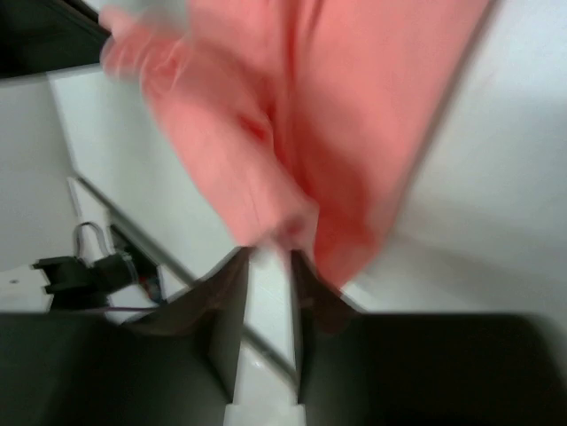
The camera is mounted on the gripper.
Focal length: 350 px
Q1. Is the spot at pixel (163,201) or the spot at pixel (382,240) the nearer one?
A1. the spot at pixel (382,240)

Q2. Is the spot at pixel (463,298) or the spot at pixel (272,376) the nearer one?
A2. the spot at pixel (463,298)

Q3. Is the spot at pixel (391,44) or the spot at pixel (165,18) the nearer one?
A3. the spot at pixel (391,44)

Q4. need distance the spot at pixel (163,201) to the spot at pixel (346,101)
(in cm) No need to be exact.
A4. 31 cm

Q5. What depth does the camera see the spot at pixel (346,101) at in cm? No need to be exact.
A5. 20 cm

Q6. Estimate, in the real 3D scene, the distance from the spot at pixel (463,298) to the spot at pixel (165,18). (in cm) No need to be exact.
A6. 31 cm

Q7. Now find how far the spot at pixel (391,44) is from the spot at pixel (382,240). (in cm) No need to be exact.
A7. 11 cm

